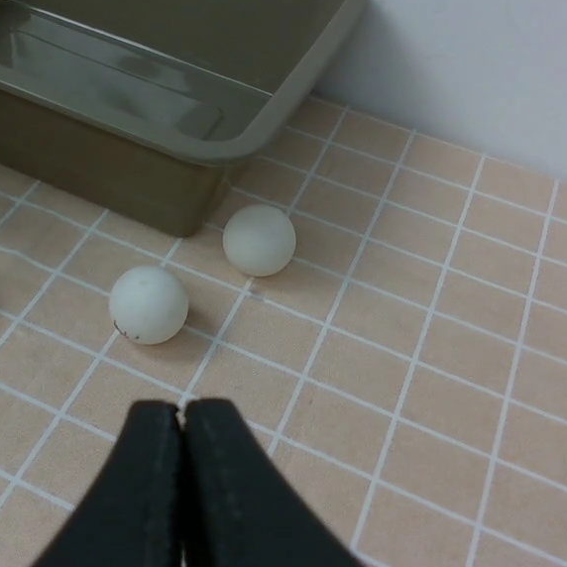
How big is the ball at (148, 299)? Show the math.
Actual size ≈ 3.9 cm
Endpoints: (148, 266), (148, 344)
Apparent size = 344 - 266 = 78 px
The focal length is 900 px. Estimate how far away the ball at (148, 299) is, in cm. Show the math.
Depth = focal length · actual size / apparent size = 900 · 3.9 / 78 = 45.0 cm
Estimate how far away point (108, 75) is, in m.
0.627
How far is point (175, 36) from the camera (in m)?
0.643
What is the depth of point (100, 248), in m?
0.507
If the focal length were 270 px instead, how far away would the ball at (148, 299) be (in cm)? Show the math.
Depth = focal length · actual size / apparent size = 270 · 3.9 / 78 = 13.5 cm
